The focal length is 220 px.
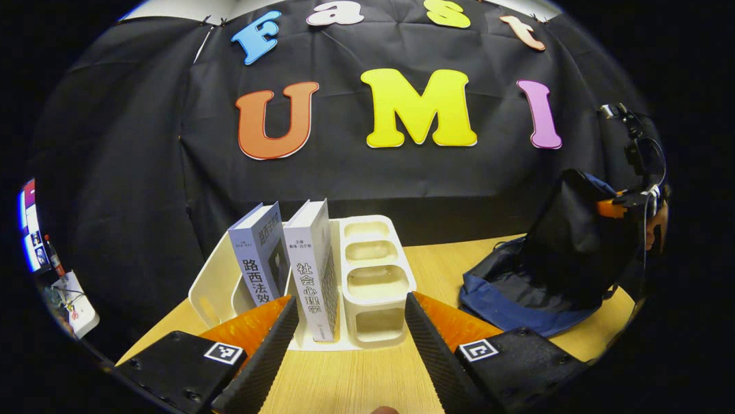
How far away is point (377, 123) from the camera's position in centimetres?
59.7

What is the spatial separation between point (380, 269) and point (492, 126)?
1.974ft

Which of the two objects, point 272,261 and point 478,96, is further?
point 478,96

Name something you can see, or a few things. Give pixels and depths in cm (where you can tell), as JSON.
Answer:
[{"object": "wooden table", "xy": [337, 391]}, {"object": "grey-blue book", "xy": [258, 253], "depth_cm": 23.0}, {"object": "white book", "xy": [313, 267], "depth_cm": 23.1}, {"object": "white bookshelf", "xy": [375, 281], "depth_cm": 29.0}]

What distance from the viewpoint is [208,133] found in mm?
586

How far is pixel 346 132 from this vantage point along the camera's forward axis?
0.610 metres

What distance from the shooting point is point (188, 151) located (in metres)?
0.588

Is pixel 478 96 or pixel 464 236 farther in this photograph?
pixel 464 236

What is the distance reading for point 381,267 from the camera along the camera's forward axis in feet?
0.976

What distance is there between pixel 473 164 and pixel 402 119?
10.49 inches

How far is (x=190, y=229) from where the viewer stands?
2.075 ft

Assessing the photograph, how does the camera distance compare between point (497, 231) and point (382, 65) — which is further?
point (497, 231)

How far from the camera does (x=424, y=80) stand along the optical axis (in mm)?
542

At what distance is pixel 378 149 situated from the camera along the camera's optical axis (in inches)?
24.38

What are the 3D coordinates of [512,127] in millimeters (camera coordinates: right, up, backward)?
(468, 285, -531)

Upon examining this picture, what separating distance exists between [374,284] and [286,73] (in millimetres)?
752

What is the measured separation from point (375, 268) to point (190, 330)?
1.292 ft

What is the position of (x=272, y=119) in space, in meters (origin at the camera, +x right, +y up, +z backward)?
(-0.302, 0.325, -0.597)
